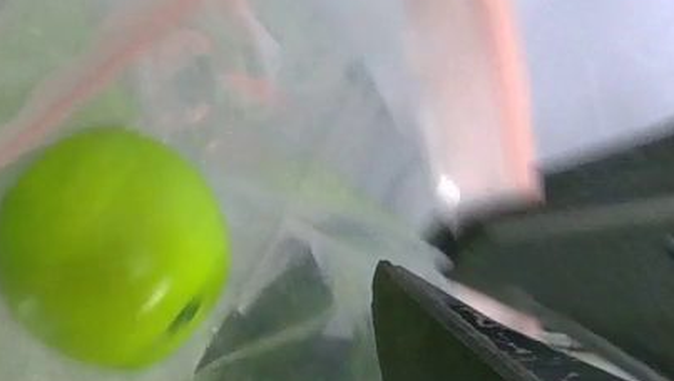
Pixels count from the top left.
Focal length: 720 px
The estimated depth of the spot at (156, 2) from the camera is 411 millimetres.
In camera coordinates, the spot at (552, 204) has a depth of 124 millimetres.
Between the spot at (4, 92) and the spot at (96, 34), the distance is 71 millimetres.
The photo places the spot at (529, 373) at a depth of 94 millimetres.
